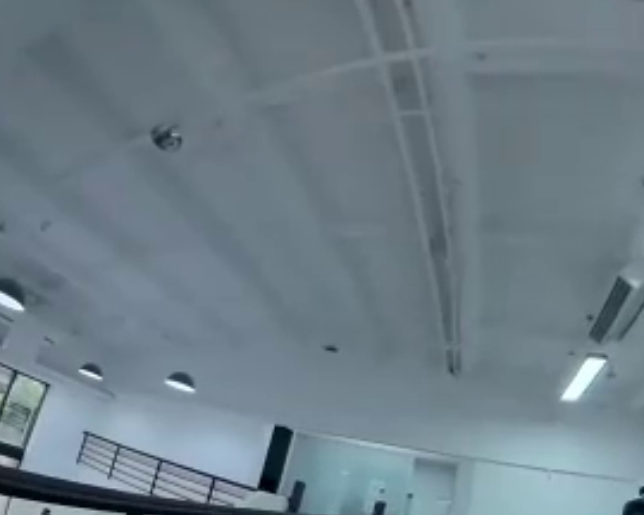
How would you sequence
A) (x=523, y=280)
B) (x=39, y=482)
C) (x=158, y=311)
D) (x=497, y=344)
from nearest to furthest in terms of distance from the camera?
1. (x=39, y=482)
2. (x=523, y=280)
3. (x=497, y=344)
4. (x=158, y=311)

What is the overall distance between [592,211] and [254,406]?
5593mm

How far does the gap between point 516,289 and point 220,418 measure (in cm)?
530.3

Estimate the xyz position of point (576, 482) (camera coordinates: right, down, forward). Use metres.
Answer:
(3.654, 2.819, 3.735)

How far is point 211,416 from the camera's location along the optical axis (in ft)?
19.943

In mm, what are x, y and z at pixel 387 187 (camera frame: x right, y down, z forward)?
(565, -623, 3273)

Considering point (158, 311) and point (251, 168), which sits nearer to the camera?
point (251, 168)

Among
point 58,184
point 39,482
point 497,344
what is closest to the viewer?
point 39,482

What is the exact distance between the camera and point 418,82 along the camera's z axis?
6.971 ft

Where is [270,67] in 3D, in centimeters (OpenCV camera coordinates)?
(-34.6, -137.4, 263.2)

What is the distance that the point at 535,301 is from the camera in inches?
143.15

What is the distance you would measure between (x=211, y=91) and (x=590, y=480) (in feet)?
20.626

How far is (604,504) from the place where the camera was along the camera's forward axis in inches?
134.09

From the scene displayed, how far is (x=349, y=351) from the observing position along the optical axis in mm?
6040

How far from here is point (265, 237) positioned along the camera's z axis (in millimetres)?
4199

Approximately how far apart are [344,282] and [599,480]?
14.883ft

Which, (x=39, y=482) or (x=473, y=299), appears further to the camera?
(x=473, y=299)

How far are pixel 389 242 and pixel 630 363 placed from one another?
3210 mm

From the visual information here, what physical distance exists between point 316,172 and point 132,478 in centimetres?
650.6

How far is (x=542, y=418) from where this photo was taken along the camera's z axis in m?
4.464

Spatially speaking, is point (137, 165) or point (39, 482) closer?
point (39, 482)

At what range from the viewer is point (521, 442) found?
434.9 cm

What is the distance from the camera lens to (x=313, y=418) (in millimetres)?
5492
